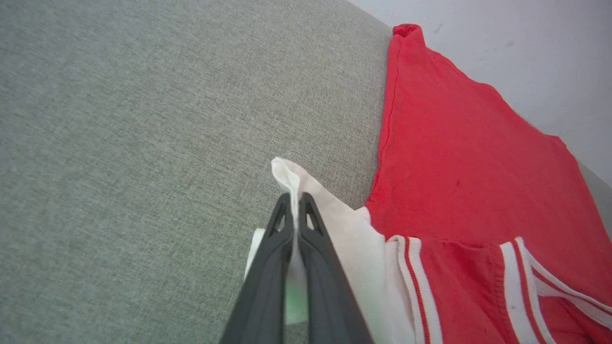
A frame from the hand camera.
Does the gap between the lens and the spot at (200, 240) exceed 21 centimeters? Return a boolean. False
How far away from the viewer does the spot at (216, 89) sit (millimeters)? Approximately 155 millimeters.
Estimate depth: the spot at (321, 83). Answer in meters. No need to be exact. The camera is 0.19 meters from the spot at (321, 83).
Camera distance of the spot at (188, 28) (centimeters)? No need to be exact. The spot at (188, 28) sits about 17 centimeters away.
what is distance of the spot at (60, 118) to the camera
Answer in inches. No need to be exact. That's 5 inches.
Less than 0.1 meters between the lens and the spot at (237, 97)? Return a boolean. False
